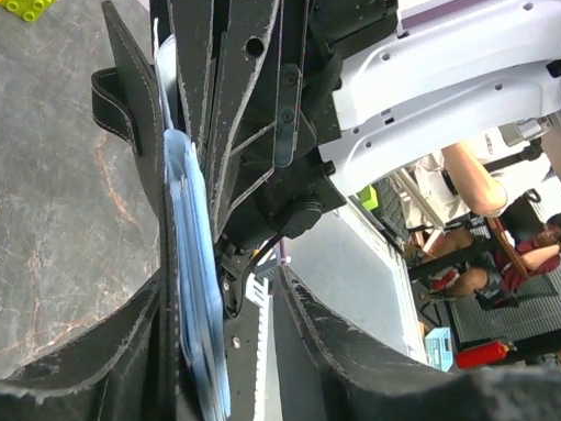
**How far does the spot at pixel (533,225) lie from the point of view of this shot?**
3.45 m

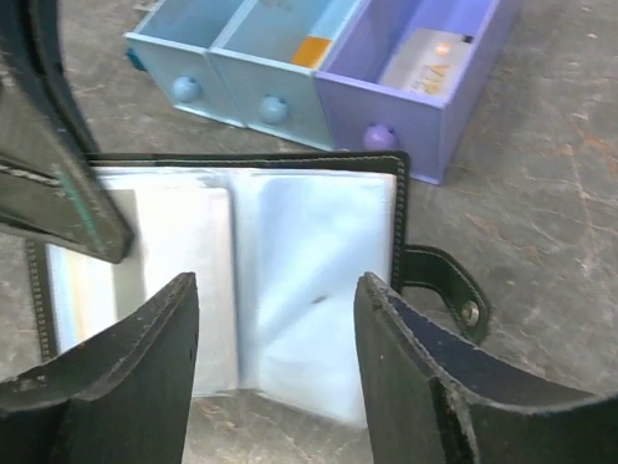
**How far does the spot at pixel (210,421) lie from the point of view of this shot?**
0.30 m

